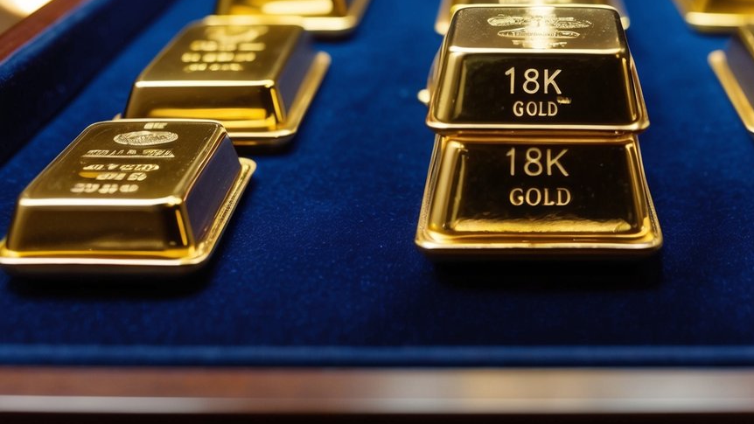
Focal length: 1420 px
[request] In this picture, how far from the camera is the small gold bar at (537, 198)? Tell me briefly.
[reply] 25.5 centimetres from the camera.
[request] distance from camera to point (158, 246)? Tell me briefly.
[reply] About 24.5 centimetres.
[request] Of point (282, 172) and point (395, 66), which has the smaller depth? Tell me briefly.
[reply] That would be point (282, 172).
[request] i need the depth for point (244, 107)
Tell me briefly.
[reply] Point (244, 107) sits about 29.6 centimetres away.
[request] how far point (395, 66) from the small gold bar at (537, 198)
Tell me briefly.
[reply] It's about 9.8 centimetres.
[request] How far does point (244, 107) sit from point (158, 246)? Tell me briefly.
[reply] About 5.7 centimetres, straight-line.
